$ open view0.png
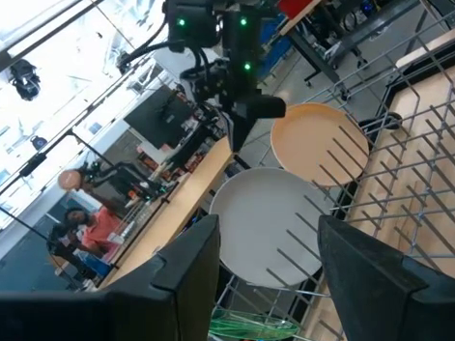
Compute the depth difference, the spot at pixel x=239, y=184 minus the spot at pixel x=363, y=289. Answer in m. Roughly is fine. 0.4 m
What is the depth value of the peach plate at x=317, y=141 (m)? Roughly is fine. 0.6 m
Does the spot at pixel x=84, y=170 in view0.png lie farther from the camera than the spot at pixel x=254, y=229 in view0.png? yes
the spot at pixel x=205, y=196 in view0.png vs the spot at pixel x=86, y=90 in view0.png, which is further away the spot at pixel x=86, y=90 in view0.png
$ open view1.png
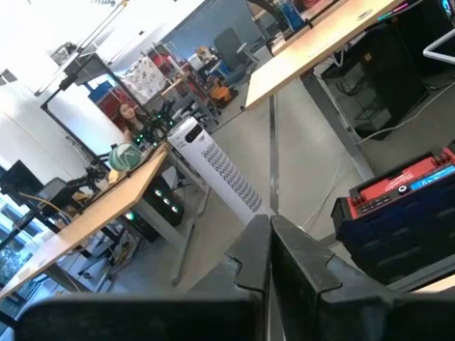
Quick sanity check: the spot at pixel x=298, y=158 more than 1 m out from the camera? yes
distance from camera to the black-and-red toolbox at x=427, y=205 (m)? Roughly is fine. 1.0 m
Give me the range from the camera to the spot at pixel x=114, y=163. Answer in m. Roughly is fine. 3.1 m
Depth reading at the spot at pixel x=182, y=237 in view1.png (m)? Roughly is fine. 2.7 m
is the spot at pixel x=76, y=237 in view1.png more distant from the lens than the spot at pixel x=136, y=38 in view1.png no
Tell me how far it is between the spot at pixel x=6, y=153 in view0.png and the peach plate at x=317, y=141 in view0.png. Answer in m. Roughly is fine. 4.2 m
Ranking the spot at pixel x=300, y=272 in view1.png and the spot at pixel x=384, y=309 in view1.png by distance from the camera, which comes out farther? the spot at pixel x=300, y=272 in view1.png
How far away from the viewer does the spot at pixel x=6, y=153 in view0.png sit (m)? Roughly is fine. 3.7 m
